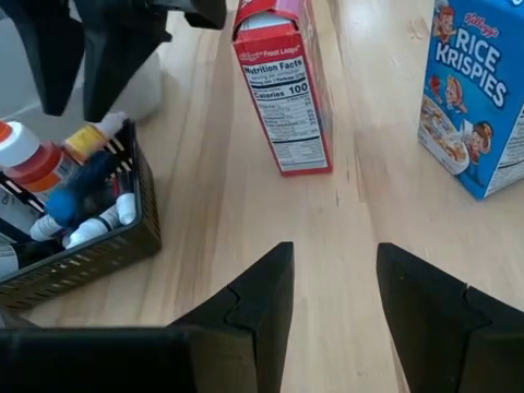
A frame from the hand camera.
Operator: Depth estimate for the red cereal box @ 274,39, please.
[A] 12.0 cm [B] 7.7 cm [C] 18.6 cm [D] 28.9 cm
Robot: C
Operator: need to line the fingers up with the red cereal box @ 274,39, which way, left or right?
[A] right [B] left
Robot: B
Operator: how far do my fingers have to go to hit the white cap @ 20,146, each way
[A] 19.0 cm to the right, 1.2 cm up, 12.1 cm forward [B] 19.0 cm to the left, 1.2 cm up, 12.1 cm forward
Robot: B
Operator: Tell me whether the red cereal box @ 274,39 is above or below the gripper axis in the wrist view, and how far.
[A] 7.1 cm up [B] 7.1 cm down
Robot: A
